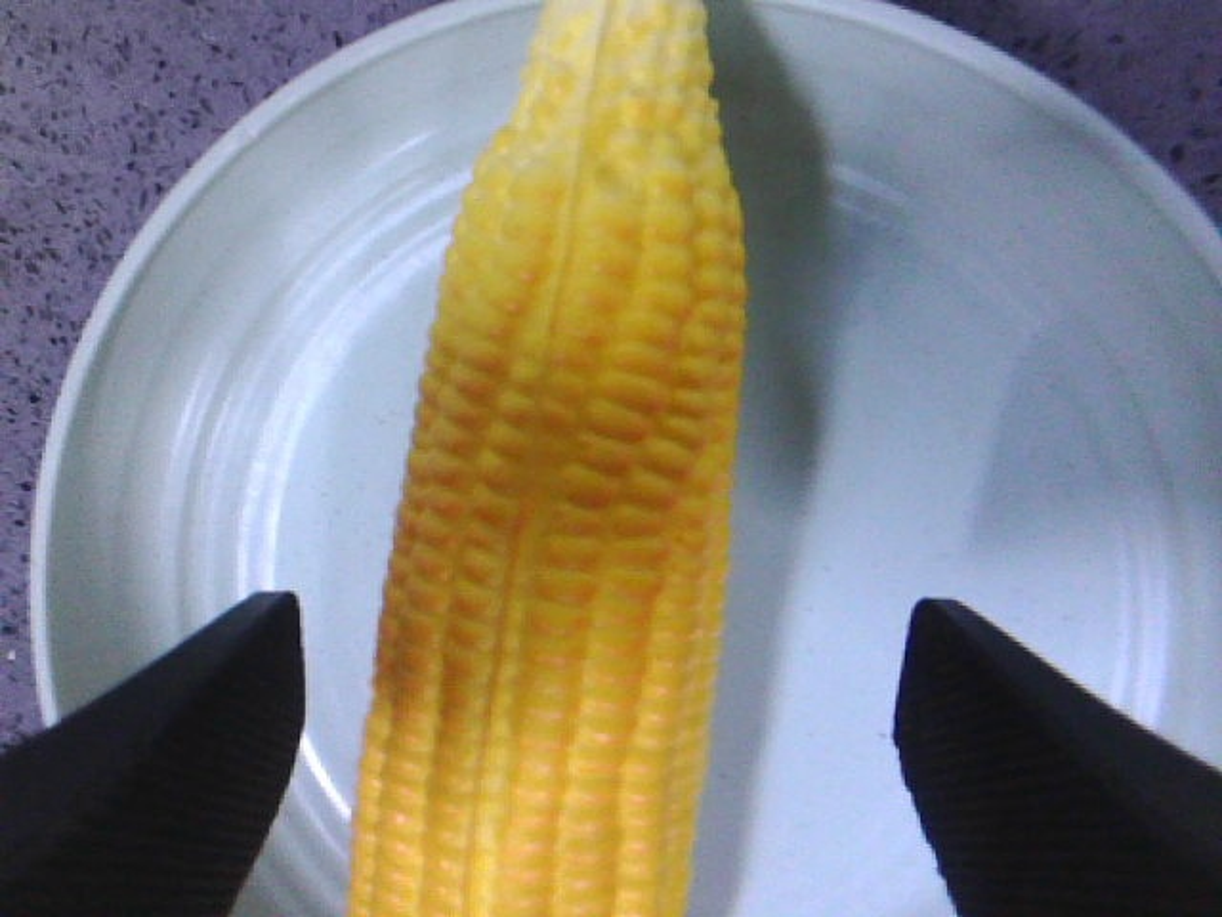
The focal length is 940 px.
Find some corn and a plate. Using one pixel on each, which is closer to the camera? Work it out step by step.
Corn: at (548, 629), depth ~ 11.5 cm
Plate: at (982, 411), depth ~ 14.7 cm
Depths: 11.5 < 14.7
Closer to the camera: corn
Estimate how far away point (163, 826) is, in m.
0.08
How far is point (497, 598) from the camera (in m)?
0.12
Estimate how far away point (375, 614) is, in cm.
16.8
